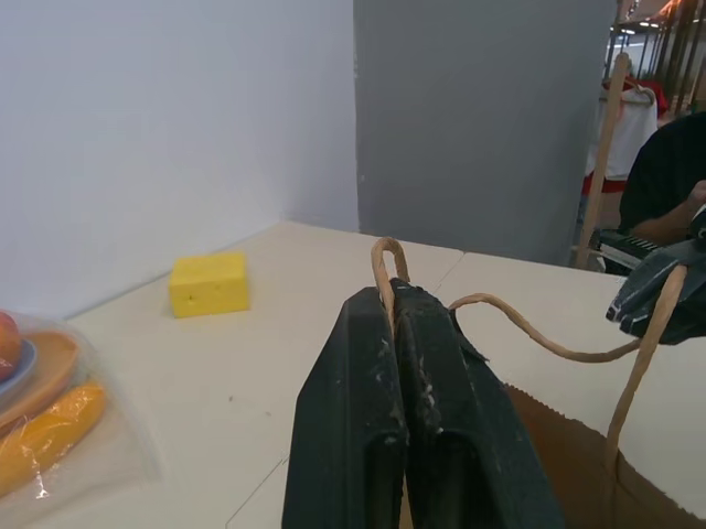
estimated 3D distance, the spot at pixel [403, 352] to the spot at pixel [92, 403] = 414 mm.
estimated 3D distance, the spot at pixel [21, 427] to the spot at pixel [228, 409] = 161 mm.
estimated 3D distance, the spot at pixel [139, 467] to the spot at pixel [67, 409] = 83 mm.
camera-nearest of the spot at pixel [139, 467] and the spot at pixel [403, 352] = The spot at pixel [403, 352].
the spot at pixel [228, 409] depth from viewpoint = 412 mm.
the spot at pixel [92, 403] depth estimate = 389 mm.
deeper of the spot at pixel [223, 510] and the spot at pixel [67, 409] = The spot at pixel [67, 409].
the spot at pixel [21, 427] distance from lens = 336 mm.
